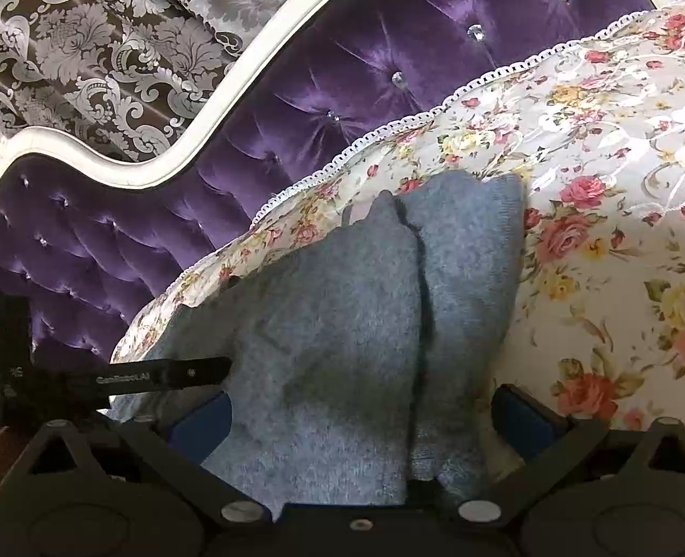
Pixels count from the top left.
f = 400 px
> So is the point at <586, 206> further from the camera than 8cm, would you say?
yes
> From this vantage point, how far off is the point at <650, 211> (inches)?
5.0in
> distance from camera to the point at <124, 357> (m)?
0.598m
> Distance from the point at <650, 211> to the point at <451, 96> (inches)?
10.9in
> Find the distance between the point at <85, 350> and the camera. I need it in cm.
70.7cm
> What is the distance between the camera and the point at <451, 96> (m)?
0.357m
